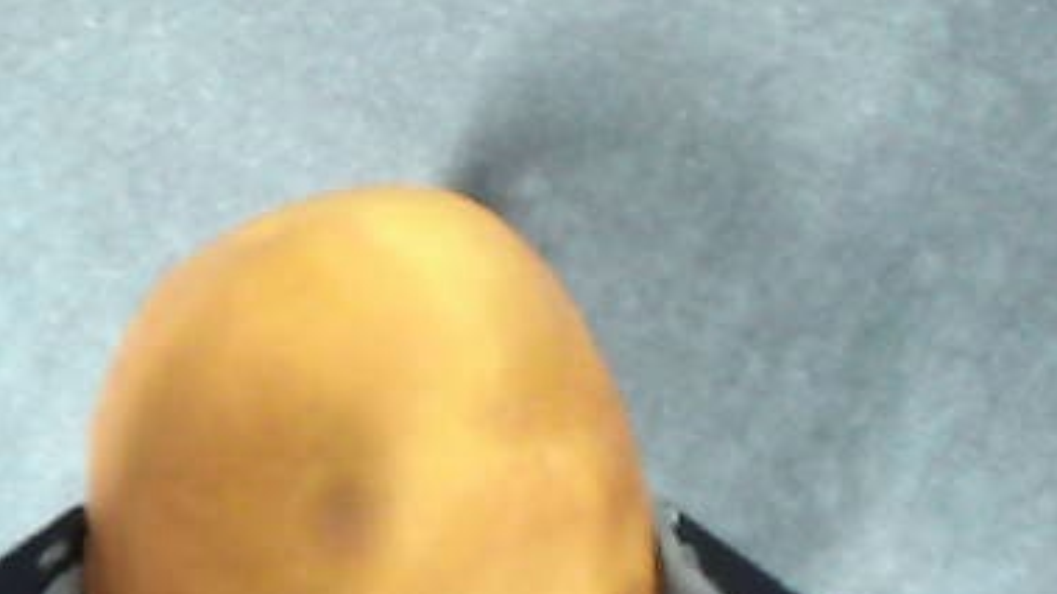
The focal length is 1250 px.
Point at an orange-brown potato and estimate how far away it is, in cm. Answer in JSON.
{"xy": [372, 550], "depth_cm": 10.1}
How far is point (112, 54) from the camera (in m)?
0.213
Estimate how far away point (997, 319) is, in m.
0.189
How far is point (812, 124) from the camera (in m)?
0.193
